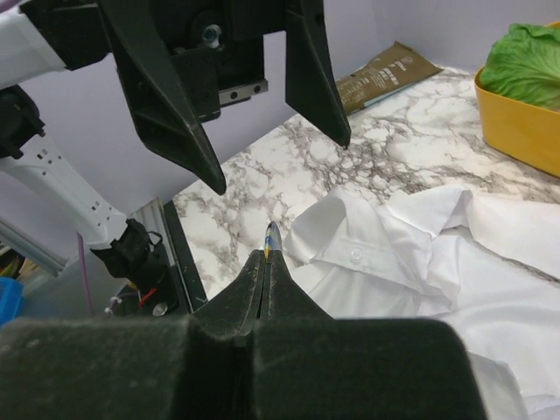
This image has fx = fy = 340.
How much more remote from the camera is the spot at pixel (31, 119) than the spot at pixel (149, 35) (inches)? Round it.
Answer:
about 11 in
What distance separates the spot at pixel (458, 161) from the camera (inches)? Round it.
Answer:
about 23 in
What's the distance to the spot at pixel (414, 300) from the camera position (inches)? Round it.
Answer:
about 13 in
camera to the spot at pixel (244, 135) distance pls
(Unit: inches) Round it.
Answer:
about 36 in
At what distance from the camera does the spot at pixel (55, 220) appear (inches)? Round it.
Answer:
about 32 in
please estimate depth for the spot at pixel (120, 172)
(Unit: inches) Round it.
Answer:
about 33 in
